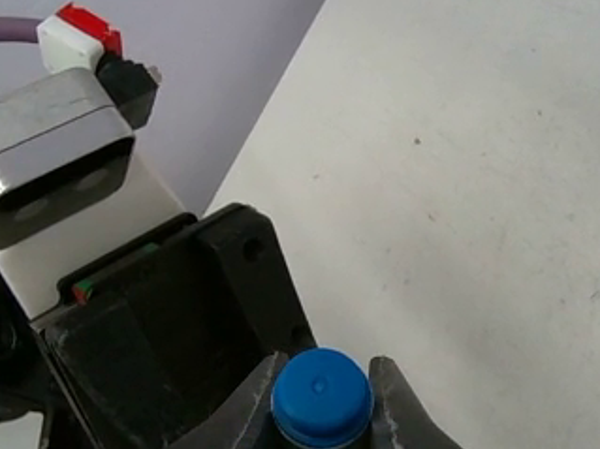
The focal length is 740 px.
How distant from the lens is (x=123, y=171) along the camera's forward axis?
217 mm

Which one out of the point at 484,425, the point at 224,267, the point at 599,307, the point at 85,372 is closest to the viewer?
the point at 85,372

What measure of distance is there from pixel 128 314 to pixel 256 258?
0.044 m

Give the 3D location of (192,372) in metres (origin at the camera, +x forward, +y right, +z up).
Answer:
(0.235, -0.034, -0.048)

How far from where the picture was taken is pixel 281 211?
0.651m

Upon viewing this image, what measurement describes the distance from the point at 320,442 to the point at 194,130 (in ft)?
2.254

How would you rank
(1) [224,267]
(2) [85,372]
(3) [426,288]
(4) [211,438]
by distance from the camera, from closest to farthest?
(4) [211,438]
(2) [85,372]
(1) [224,267]
(3) [426,288]

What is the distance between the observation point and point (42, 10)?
67.9cm

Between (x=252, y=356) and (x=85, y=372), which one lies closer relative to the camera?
(x=85, y=372)

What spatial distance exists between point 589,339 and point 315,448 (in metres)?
0.271

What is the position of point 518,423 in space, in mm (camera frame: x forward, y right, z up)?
(360, 111, -101)

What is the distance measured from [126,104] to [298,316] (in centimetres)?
8.5

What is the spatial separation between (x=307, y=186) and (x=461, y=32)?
0.180 meters

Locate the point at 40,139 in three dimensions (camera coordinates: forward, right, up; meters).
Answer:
(0.190, -0.064, 0.020)

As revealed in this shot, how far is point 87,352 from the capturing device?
0.207 meters

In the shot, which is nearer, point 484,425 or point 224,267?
point 224,267

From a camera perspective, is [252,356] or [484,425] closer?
[252,356]

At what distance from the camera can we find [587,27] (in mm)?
421

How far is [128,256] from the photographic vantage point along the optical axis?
0.231 m

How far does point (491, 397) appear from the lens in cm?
38.0

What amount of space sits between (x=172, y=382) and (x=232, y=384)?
3.0 cm

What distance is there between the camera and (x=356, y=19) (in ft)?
2.151

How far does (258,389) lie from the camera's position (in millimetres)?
123
